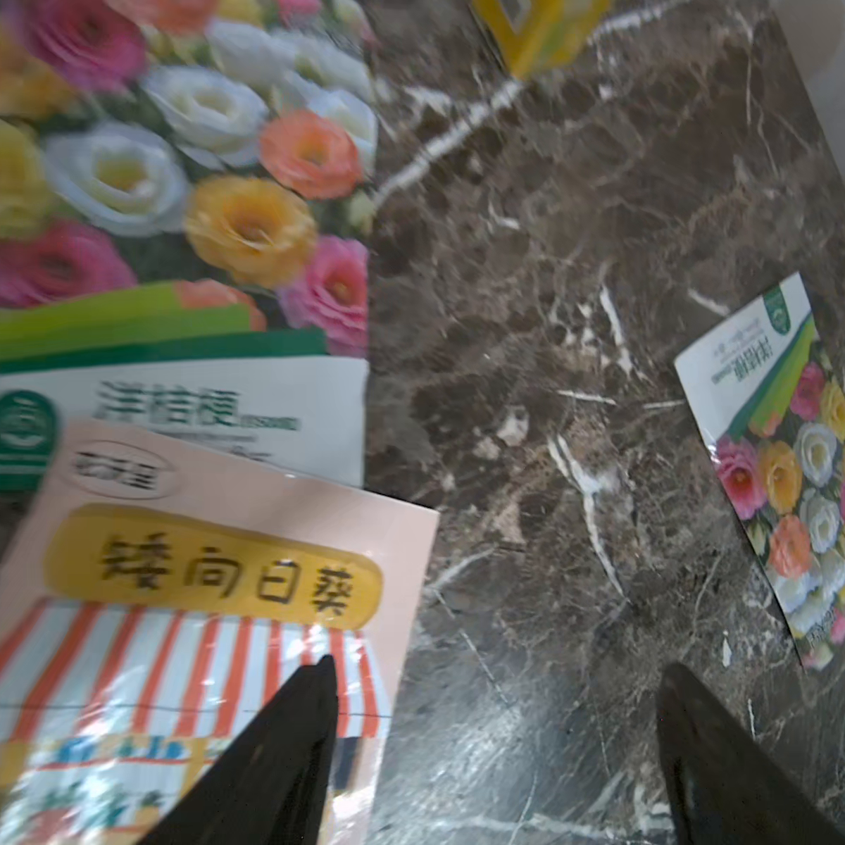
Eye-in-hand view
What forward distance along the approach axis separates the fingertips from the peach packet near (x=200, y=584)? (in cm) Roughly 4.1 cm ahead of the tips.
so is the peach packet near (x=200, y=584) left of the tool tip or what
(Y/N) Y.
